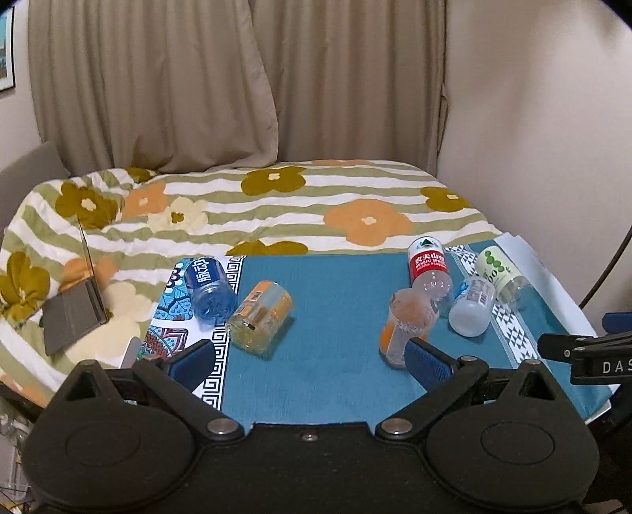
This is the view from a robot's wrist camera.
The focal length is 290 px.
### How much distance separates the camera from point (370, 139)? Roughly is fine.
1442 mm.

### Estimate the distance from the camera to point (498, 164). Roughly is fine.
I'd estimate 973 mm.

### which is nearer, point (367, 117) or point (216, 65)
Point (216, 65) is closer to the camera.

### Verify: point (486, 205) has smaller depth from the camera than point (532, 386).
No

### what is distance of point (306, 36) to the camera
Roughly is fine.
The depth is 1030 mm.

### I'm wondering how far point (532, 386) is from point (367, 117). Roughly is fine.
My estimate is 1559 mm.

